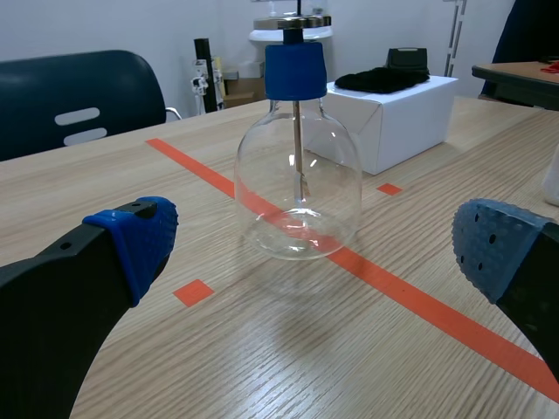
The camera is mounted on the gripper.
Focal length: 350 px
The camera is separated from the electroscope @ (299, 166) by 245 mm.
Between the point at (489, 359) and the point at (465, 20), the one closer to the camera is the point at (489, 359).
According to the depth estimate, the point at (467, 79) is 2236 mm from the camera.
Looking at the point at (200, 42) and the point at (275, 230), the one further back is the point at (200, 42).
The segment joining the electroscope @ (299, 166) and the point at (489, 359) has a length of 178 mm.
